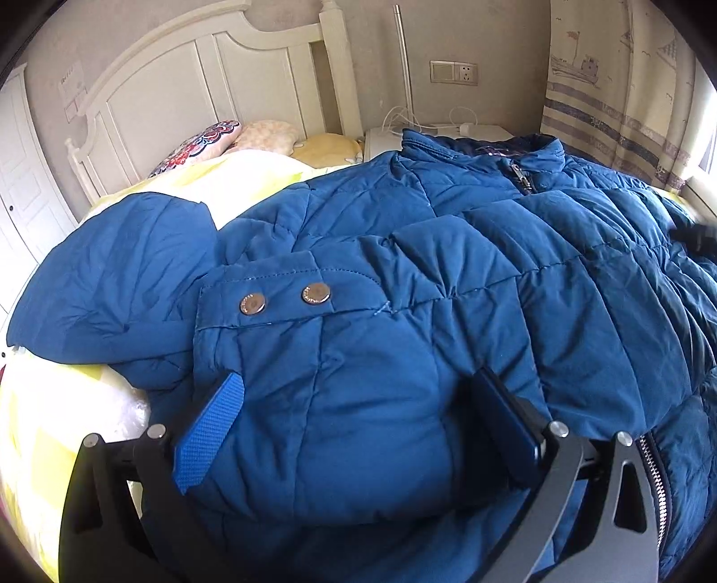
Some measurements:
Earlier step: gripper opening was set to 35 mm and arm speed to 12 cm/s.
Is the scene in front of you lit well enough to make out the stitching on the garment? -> Yes, the scene is bright enough that the stitching lines are clearly visible.
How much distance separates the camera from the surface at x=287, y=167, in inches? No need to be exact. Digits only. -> 12
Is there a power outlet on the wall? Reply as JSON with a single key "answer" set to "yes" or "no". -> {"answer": "yes"}
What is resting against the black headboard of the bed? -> The headboard is white, not black, and there are pillows by it.
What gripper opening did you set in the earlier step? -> The gripper opening was set to 35 mm.
